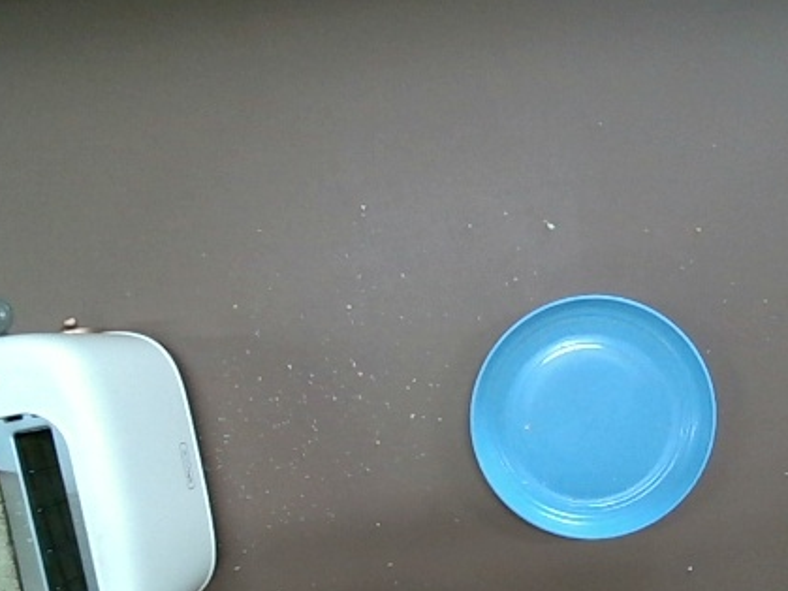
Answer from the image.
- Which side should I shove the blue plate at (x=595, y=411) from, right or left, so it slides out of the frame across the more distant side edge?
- Right.
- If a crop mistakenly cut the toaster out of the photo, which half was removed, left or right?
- Left.
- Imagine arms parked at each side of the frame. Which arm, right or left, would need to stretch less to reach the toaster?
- Left.
